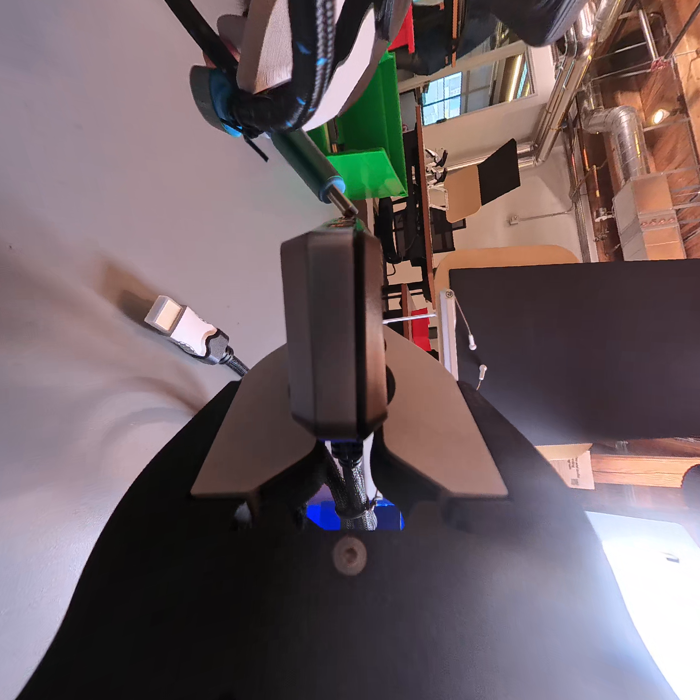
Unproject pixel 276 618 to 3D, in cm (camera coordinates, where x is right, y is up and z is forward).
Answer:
(-1.1, -3.9, 4.3)

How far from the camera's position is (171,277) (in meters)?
0.166

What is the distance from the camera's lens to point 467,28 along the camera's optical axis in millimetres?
2542

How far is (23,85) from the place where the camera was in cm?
11.0

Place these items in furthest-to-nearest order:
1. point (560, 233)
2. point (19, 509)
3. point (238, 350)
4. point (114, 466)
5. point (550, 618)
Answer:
point (560, 233) > point (238, 350) > point (114, 466) > point (19, 509) > point (550, 618)

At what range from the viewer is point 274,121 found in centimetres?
8.6

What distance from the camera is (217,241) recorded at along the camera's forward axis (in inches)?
7.97

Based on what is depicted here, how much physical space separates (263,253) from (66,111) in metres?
0.141

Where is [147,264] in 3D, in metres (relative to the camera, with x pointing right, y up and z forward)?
(-0.105, 0.044, 0.153)

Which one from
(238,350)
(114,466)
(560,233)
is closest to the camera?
(114,466)

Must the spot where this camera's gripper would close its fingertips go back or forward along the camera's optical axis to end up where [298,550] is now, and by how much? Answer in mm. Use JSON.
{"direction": "back", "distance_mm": 94}

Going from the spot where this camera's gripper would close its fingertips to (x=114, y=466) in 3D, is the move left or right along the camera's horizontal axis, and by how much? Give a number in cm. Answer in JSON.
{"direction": "left", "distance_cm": 10.5}

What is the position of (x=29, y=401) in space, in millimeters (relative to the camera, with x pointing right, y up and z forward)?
(-115, -18, 106)

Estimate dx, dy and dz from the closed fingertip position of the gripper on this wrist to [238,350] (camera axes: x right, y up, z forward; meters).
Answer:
(-0.081, -0.009, 0.072)

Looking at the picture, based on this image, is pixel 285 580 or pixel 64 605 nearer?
pixel 285 580

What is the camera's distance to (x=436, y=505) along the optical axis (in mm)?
60

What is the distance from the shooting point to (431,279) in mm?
1843

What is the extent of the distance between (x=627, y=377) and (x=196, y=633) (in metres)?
0.627

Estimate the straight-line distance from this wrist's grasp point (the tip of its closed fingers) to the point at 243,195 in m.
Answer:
0.168

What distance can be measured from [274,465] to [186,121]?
0.731 ft

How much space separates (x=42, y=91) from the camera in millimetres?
115

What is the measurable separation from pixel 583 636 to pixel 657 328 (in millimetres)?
634

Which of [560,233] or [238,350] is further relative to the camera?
[560,233]

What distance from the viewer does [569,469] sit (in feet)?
7.318

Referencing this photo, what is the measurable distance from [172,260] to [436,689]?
0.196 m

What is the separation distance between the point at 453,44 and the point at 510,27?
11.419ft

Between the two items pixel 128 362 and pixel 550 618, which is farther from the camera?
pixel 128 362
